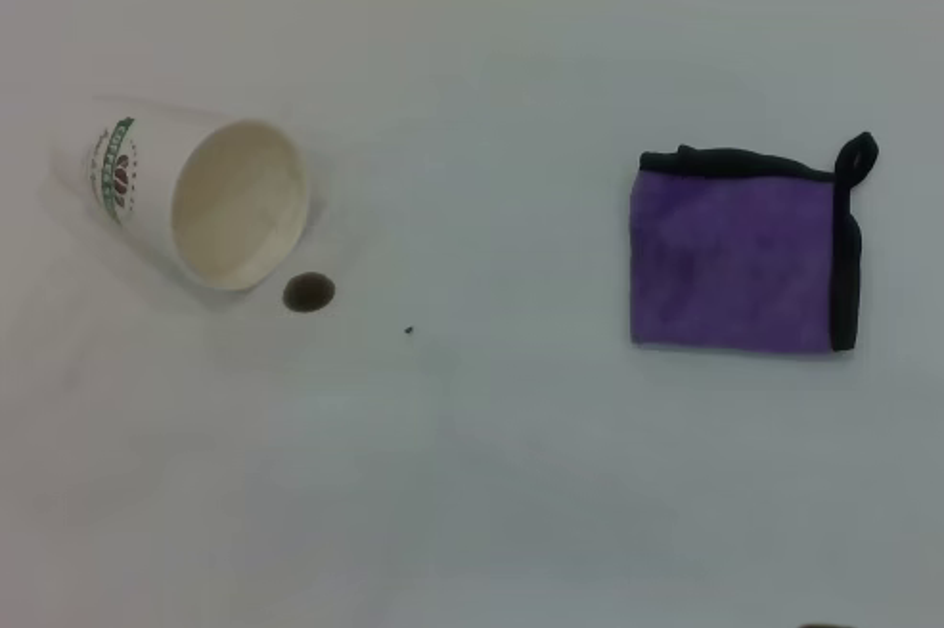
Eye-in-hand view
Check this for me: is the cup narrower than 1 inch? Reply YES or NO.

NO

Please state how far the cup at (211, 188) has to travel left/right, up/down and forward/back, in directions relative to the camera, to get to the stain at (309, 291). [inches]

right by 1.9, down by 2.1, forward by 0.3

